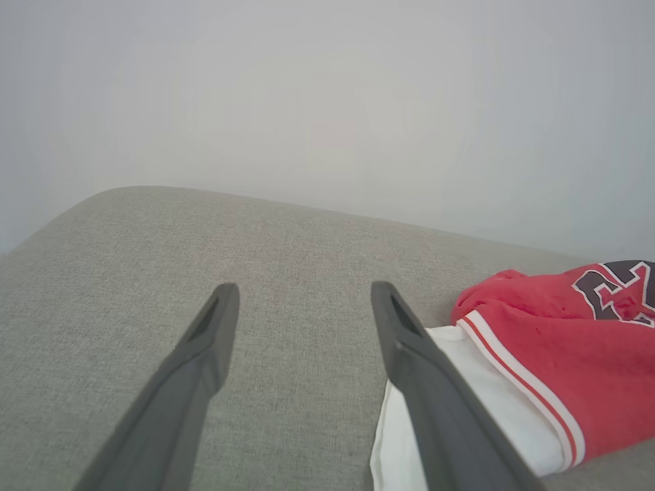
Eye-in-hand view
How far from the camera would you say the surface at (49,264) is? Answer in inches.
11.0in
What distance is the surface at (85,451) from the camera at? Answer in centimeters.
16.8cm
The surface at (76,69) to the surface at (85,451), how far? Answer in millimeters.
540mm
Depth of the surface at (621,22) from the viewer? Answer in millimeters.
454mm
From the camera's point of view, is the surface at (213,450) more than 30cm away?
No
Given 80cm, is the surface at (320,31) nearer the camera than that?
Yes
